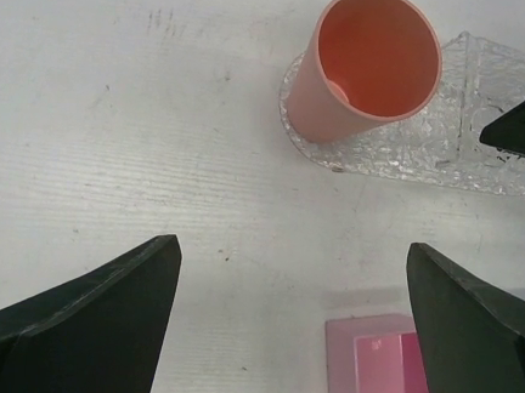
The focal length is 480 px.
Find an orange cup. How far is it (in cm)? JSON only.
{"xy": [371, 69], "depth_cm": 37.9}
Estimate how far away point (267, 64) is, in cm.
41.7
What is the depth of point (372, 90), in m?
0.390
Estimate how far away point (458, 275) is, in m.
0.110
